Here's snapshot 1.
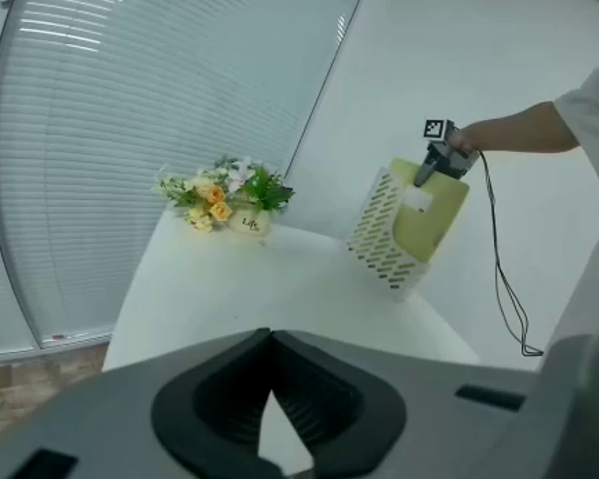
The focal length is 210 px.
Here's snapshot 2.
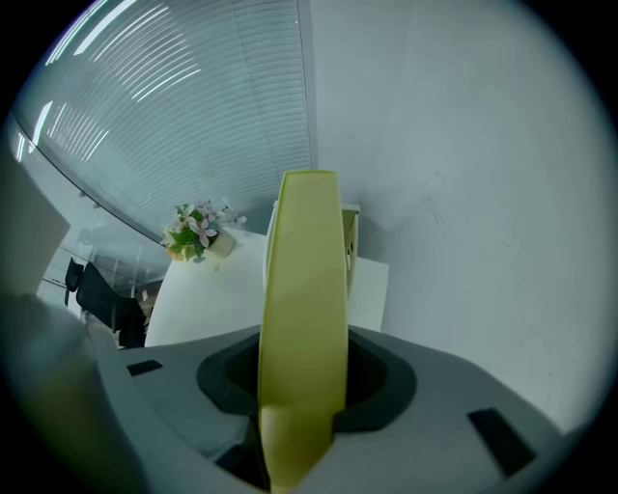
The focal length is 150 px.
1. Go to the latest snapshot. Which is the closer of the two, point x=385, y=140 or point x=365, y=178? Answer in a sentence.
Out of point x=385, y=140 and point x=365, y=178, closest to the camera is point x=385, y=140.
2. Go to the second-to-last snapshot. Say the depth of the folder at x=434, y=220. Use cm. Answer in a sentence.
The distance between the lens and the folder at x=434, y=220 is 51.4 cm.
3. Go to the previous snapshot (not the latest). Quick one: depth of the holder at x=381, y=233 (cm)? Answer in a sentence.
The holder at x=381, y=233 appears at a camera distance of 61.7 cm.
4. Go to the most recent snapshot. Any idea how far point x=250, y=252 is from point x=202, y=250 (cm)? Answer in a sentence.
The real-world distance between point x=250, y=252 and point x=202, y=250 is approximately 14.8 cm.
